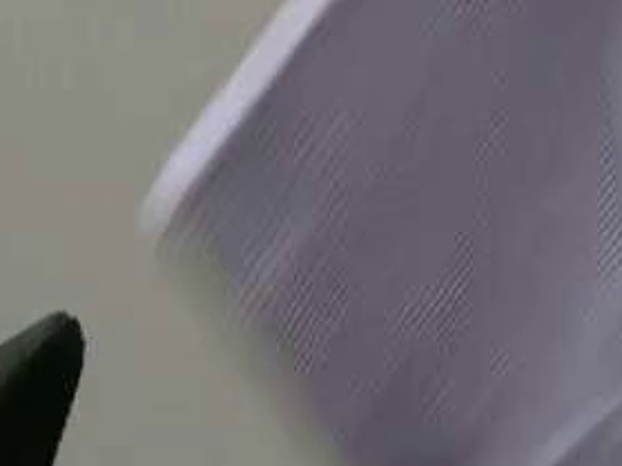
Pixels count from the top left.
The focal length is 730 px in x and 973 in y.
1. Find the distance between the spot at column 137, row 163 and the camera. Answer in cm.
48.1 centimeters
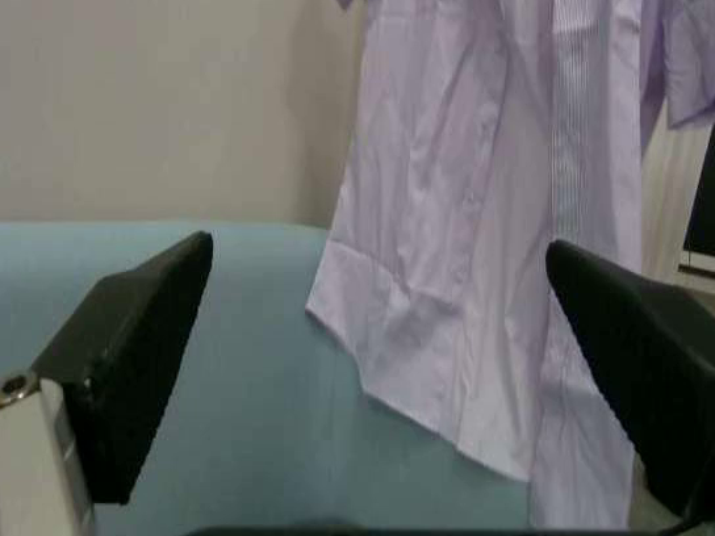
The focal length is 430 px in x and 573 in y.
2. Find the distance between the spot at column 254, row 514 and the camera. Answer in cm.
68.1 centimeters
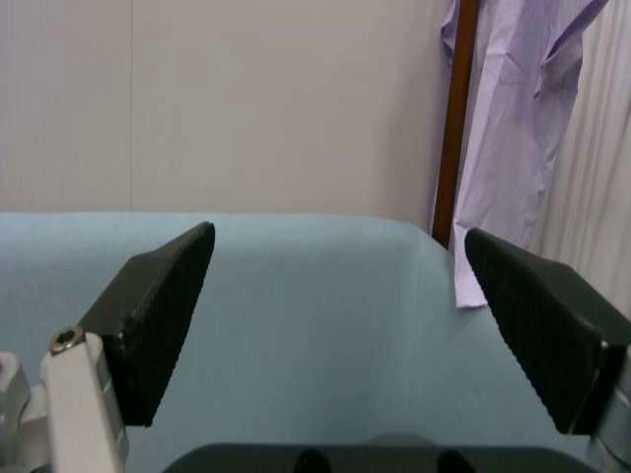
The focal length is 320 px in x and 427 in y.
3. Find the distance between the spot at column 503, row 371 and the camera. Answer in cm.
59.4 centimeters
